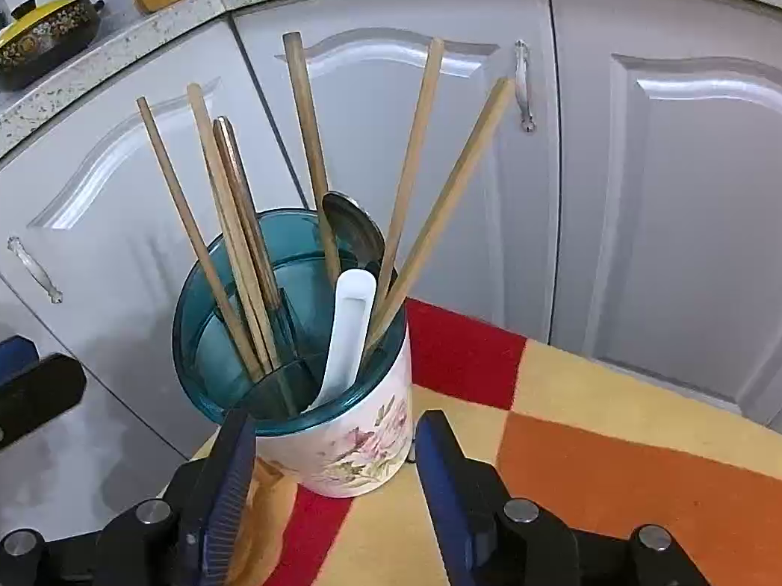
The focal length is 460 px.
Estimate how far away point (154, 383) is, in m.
0.664
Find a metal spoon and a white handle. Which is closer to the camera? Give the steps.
Metal spoon: pixel (350, 220), depth ≈ 21.7 cm
White handle: pixel (34, 267), depth ≈ 45.7 cm
Compare the depths: 21.7 < 45.7
Answer: metal spoon
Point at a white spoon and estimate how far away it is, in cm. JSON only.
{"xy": [354, 287], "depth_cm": 16.8}
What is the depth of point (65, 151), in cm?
45.8
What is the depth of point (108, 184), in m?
0.520
